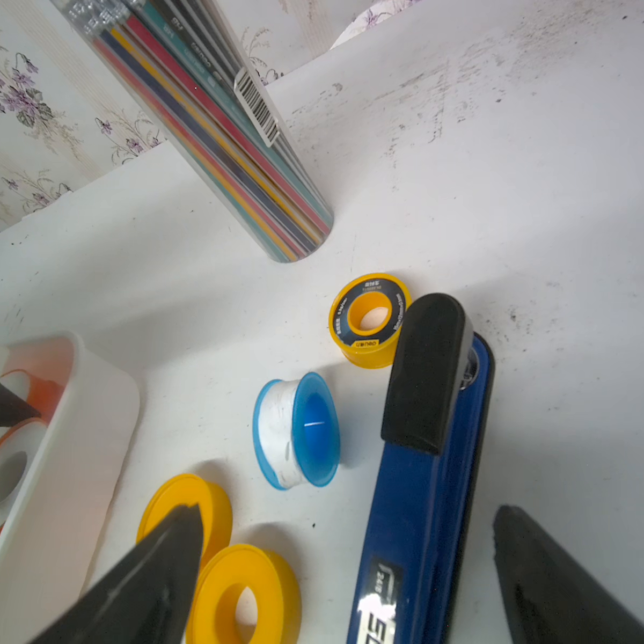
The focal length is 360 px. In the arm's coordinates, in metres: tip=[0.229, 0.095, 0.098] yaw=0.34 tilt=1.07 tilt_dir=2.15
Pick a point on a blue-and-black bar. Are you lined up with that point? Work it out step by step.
Blue-and-black bar: pixel (423, 474)
Going straight down, the gripper lands at: (396, 537)
Offset right in the image ≈ 0.014 m
Offset up in the image ≈ 0.019 m
Image right, in the arm's axes = (cos(yaw), sin(yaw)) = (cos(0.34), sin(0.34)) = (0.943, 0.333)
Image up, in the arm's axes = (-sin(yaw), cos(yaw)) = (-0.333, 0.943)
Move = offset right * image right + offset up * image up = 0.014 * (0.943, 0.333) + 0.019 * (-0.333, 0.943) = (0.007, 0.023) m
New position = tip + move = (0.229, 0.095) + (0.007, 0.023) = (0.236, 0.118) m
Distance to move = sqrt(0.007^2 + 0.023^2) = 0.024 m
Lined up (within 0.02 m)? 0.024 >= 0.02, so no
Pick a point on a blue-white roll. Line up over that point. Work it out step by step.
Blue-white roll: pixel (294, 429)
Going straight down, the gripper lands at: (396, 537)
Offset right in the image ≈ -0.044 m
Offset up in the image ≈ 0.042 m
Image right, in the arm's axes = (cos(yaw), sin(yaw)) = (cos(0.34), sin(0.34)) = (0.943, 0.333)
Image up, in the arm's axes = (-sin(yaw), cos(yaw)) = (-0.333, 0.943)
Move = offset right * image right + offset up * image up = -0.044 * (0.943, 0.333) + 0.042 * (-0.333, 0.943) = (-0.055, 0.025) m
New position = tip + move = (0.229, 0.095) + (-0.055, 0.025) = (0.174, 0.120) m
Distance to move = sqrt((-0.055)^2 + 0.025^2) = 0.060 m
Lined up before the move (within 0.02 m)? 0.060 >= 0.02, so no
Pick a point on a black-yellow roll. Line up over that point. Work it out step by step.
Black-yellow roll: pixel (370, 320)
Going straight down, the gripper lands at: (396, 537)
Offset right in the image ≈ -0.017 m
Offset up in the image ≈ 0.112 m
Image right, in the arm's axes = (cos(yaw), sin(yaw)) = (cos(0.34), sin(0.34)) = (0.943, 0.333)
Image up, in the arm's axes = (-sin(yaw), cos(yaw)) = (-0.333, 0.943)
Move = offset right * image right + offset up * image up = -0.017 * (0.943, 0.333) + 0.112 * (-0.333, 0.943) = (-0.053, 0.100) m
New position = tip + move = (0.229, 0.095) + (-0.053, 0.100) = (0.176, 0.195) m
Distance to move = sqrt((-0.053)^2 + 0.100^2) = 0.113 m
Lined up before the move (within 0.02 m)? 0.113 >= 0.02, so no
